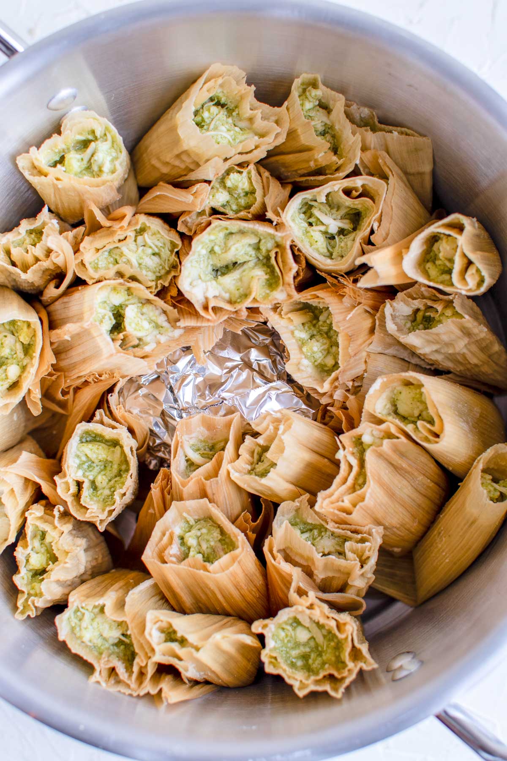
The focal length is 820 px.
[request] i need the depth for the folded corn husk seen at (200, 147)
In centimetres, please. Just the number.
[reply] 37.7
